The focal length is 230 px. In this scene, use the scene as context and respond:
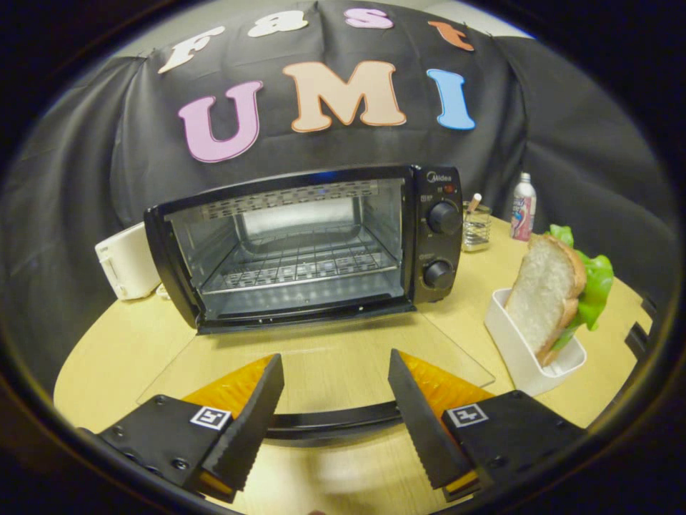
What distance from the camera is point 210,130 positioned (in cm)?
53.1

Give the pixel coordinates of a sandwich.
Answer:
[551,292]

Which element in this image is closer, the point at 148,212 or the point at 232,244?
the point at 148,212

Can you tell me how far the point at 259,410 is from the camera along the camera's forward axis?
80mm

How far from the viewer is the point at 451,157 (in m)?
0.65

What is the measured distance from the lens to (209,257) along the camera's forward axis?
0.879ft

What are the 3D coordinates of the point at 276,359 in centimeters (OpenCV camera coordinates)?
(-4.2, 7.3, 13.0)

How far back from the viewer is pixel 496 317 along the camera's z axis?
207 millimetres

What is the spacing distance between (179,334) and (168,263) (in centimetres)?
15.5

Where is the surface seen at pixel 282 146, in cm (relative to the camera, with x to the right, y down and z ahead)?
(-17.3, -37.1, 59.2)

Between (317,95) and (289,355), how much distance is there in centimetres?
73.0

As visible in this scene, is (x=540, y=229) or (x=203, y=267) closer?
(x=203, y=267)

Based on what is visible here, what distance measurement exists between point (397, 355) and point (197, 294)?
0.728 feet

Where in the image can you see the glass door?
(336, 357)

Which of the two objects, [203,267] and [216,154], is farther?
[216,154]

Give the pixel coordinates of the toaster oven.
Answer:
(309, 246)

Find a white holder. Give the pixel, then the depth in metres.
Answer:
(523, 357), 0.143 metres

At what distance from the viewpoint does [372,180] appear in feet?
0.65

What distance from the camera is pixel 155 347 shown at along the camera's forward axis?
0.23 m

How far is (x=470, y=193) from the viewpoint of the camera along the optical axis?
2.340 ft

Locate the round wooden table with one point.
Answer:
[115,343]

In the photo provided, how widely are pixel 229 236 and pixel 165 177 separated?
0.54 meters
